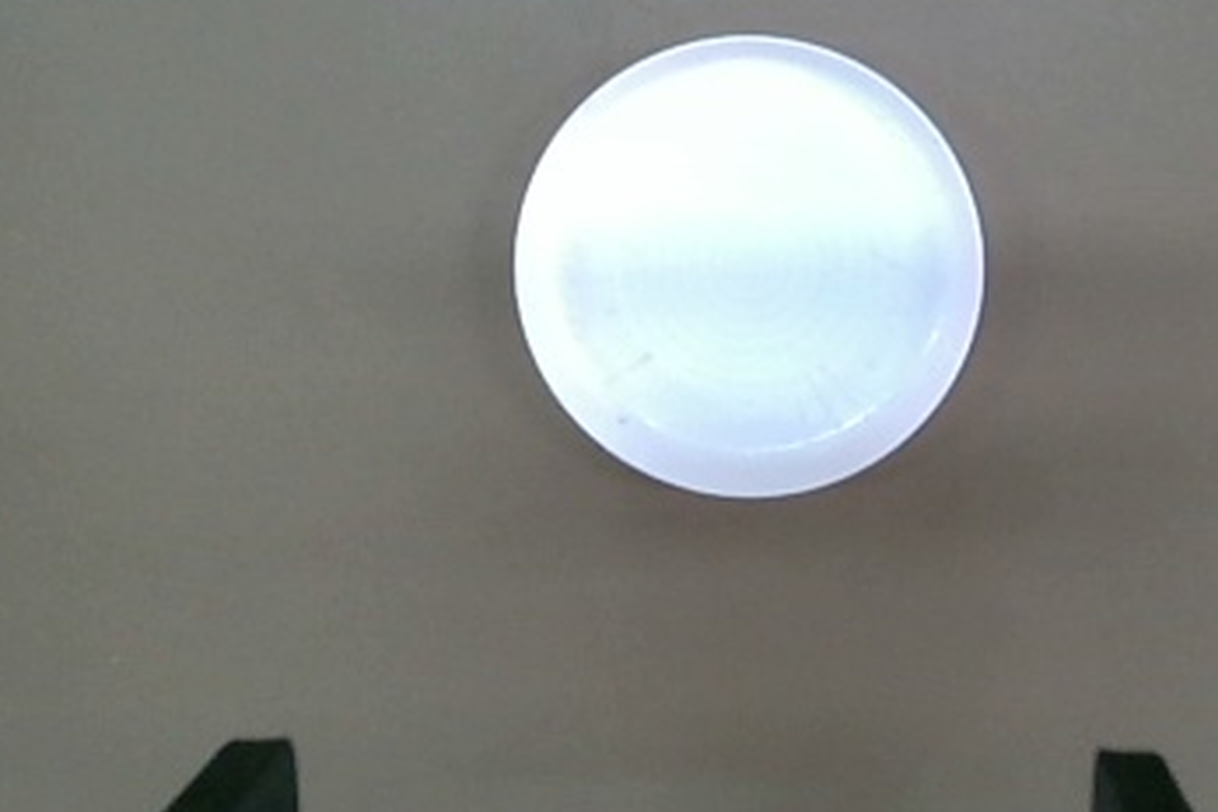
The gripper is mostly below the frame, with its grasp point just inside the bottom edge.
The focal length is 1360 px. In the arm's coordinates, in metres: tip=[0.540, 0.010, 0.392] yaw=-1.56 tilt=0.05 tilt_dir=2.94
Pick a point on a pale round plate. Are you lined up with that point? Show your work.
Pale round plate: at (754, 232)
Going straight down, the gripper lands at: (770, 276)
Gap right in the picture ≈ -0.007 m
Gap up in the picture ≈ 0.018 m
Picture right, in the arm's axes = (cos(yaw), sin(yaw)) = (cos(-1.56), sin(-1.56)) = (0.011, -1.000)
Picture up, in the arm's axes = (-sin(yaw), cos(yaw)) = (1.000, 0.011)
Move = gap right · picture right + gap up · picture up = -0.007 · (0.011, -1.000) + 0.018 · (1.000, 0.011) = (0.018, 0.007) m
Goal = tip + move = (0.540, 0.010) + (0.018, 0.007) = (0.558, 0.017) m
Distance to move = √(0.018² + 0.007²) = 0.019 m
Lined up (within 0.02 m)? 0.019 < 0.02, so yes
